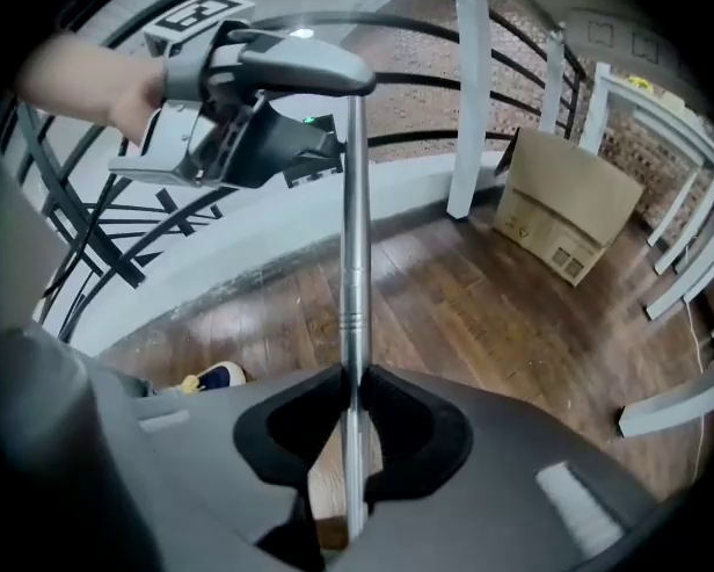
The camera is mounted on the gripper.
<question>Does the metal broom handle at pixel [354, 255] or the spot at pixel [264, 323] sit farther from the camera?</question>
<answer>Probably the spot at pixel [264, 323].</answer>
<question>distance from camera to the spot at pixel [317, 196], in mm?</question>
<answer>It's about 429 millimeters away.</answer>
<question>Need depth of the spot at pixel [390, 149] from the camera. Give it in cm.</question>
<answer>Around 43.8 centimeters.</answer>
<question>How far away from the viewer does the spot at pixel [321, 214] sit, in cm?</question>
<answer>The depth is 45.4 centimeters.</answer>
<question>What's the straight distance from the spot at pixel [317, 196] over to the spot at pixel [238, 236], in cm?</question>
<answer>About 23.5 centimeters, straight-line.</answer>
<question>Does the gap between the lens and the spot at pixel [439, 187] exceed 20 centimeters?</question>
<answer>Yes</answer>
